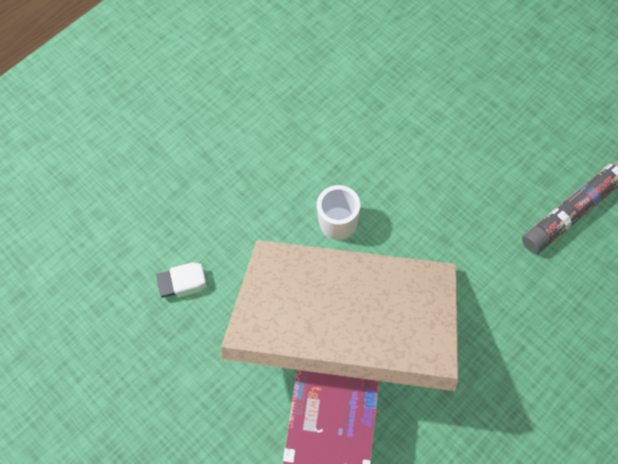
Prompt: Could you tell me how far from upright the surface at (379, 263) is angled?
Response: About 60 deg

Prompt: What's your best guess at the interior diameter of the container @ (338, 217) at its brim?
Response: About 2.7cm

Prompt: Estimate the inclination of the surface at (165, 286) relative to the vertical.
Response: About 90 deg

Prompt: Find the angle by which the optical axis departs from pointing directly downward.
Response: About 24 deg

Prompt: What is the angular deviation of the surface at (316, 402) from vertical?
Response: About 90 deg

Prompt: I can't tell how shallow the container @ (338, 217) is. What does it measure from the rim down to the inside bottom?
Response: About 3.1cm

